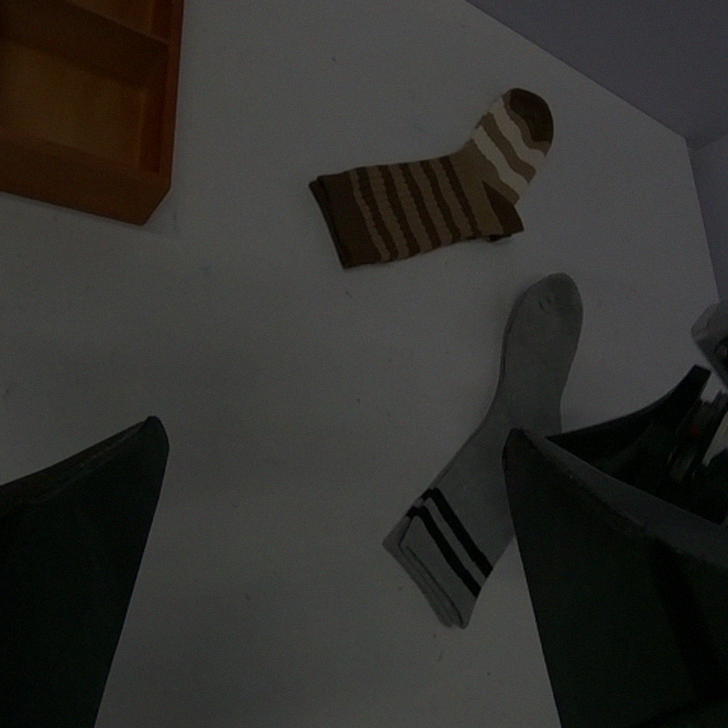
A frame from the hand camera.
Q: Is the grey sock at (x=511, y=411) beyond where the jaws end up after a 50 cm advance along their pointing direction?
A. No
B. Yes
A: A. No
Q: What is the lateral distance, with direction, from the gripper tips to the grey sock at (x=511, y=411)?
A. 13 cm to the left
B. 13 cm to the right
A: B. 13 cm to the right
